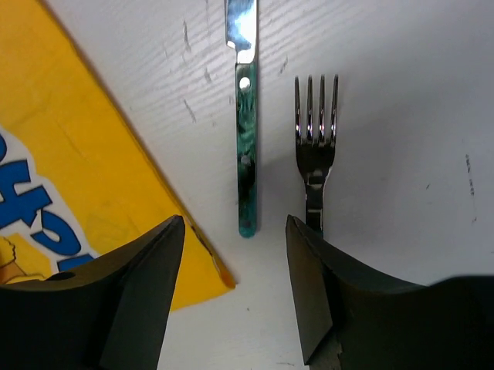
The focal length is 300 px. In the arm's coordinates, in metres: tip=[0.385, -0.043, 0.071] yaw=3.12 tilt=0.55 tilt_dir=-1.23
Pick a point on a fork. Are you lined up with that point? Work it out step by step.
Fork: at (315, 158)
Going straight down, the gripper lands at: (255, 185)
Offset right in the picture ≈ 0.038 m
Offset up in the picture ≈ 0.020 m
Picture right, in the arm's axes = (cos(yaw), sin(yaw)) = (cos(3.12), sin(3.12)) = (-1.000, 0.022)
Picture up, in the arm's axes = (-sin(yaw), cos(yaw)) = (-0.022, -1.000)
Move = offset right × picture right + offset up × picture up = 0.038 × (-1.000, 0.022) + 0.020 × (-0.022, -1.000) = (-0.038, -0.019) m
Goal = tip + move = (0.385, -0.043) + (-0.038, -0.019) = (0.347, -0.062) m
Length of the move = √((-0.038)² + (-0.019)²) = 0.042 m
Lined up (within 0.02 m)? 0.042 ≥ 0.02, so no
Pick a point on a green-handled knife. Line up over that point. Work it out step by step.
Green-handled knife: at (245, 154)
Going straight down, the gripper lands at: (255, 185)
Offset right in the picture ≈ -0.006 m
Offset up in the picture ≈ 0.020 m
Picture right, in the arm's axes = (cos(yaw), sin(yaw)) = (cos(3.12), sin(3.12)) = (-1.000, 0.022)
Picture up, in the arm's axes = (-sin(yaw), cos(yaw)) = (-0.022, -1.000)
Move = offset right × picture right + offset up × picture up = -0.006 × (-1.000, 0.022) + 0.020 × (-0.022, -1.000) = (0.006, -0.020) m
Goal = tip + move = (0.385, -0.043) + (0.006, -0.020) = (0.391, -0.063) m
Length of the move = √(0.006² + (-0.020)²) = 0.021 m
Lined up to begin with (within 0.02 m)? 0.021 ≥ 0.02, so no
